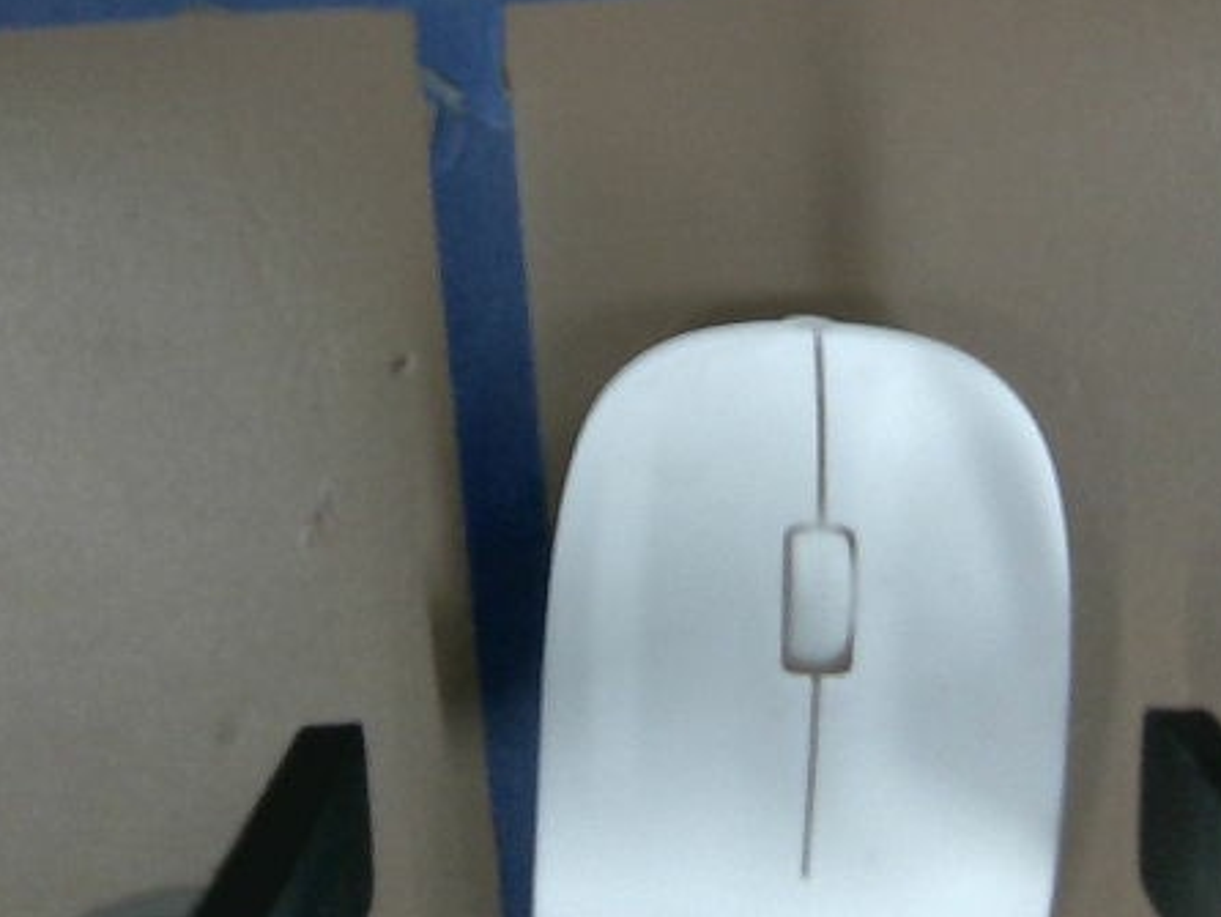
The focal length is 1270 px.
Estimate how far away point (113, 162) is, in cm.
14.4
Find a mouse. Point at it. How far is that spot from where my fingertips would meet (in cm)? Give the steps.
Where the fingertips would meet: pixel (745, 743), depth ≈ 16.0 cm
Mouse: pixel (806, 641), depth ≈ 14.3 cm
Ahead = object depth - fingertip depth = 14.3 - 16.0 = -1.7 cm
Right of the fingertips ≈ 0.6 cm
Down from the fingertips ≈ -1.8 cm
Total distance = √(ahead² + right² + down²) = √((-1.7)² + 0.6² + (-1.8)²) = 2.5 cm
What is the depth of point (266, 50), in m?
0.142
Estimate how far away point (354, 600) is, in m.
0.157
